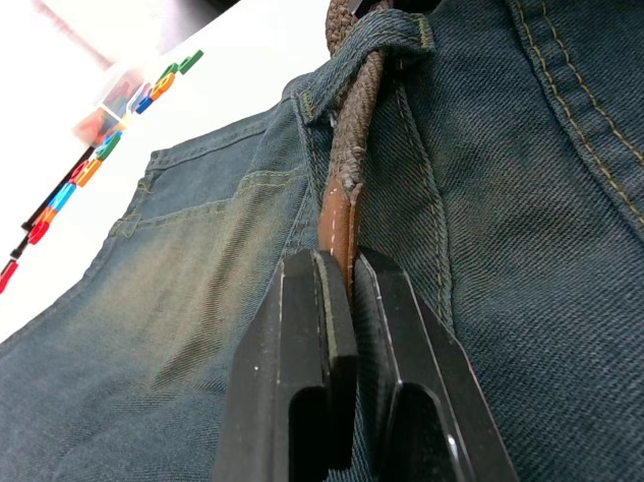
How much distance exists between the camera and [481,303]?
0.310 ft

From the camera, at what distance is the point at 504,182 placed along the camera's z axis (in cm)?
10.3

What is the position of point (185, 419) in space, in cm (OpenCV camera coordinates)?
(-4.9, 6.4, 14.2)

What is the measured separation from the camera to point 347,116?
4.17 inches

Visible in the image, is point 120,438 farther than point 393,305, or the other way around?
point 120,438

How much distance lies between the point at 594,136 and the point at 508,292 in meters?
0.04

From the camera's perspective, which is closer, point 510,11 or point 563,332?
point 563,332

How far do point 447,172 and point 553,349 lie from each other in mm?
53

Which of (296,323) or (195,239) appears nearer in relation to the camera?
(296,323)

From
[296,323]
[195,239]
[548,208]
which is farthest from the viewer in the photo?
[195,239]

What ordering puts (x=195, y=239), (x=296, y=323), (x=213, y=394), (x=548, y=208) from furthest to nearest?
(x=195, y=239)
(x=213, y=394)
(x=548, y=208)
(x=296, y=323)

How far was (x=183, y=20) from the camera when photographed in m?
0.78

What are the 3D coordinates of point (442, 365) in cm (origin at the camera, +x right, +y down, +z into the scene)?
(1.8, 1.9, 6.1)

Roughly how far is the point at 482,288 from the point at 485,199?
2.4 cm

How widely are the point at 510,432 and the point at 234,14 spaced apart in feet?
1.87

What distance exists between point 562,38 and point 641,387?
90mm

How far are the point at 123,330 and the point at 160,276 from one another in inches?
1.39

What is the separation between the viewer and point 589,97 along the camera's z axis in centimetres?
10.1

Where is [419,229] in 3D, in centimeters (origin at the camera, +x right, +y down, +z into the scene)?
(2.7, -0.3, 11.0)

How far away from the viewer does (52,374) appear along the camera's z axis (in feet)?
0.77

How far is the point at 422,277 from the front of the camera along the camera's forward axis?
0.10 meters

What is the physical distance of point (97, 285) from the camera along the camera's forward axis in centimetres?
28.1

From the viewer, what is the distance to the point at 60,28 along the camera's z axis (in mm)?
613
